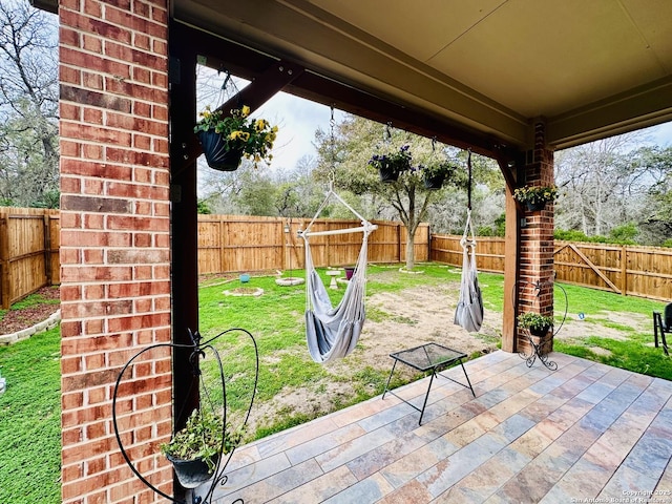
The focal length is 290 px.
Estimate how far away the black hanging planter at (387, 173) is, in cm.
214.6
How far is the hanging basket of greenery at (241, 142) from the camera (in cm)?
122.6
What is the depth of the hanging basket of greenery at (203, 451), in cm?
103.7
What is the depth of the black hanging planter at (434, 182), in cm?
243.0
